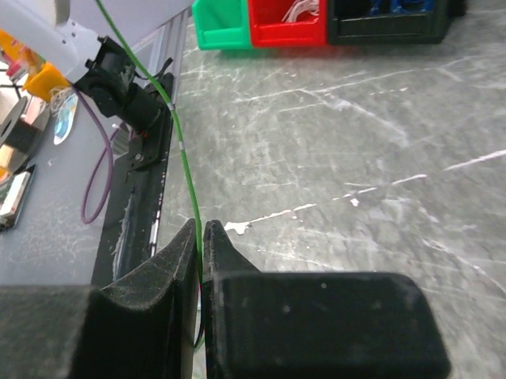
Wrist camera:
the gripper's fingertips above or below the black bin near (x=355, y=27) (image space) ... below
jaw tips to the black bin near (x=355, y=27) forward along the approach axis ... 290 mm
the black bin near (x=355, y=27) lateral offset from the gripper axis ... 154 mm right
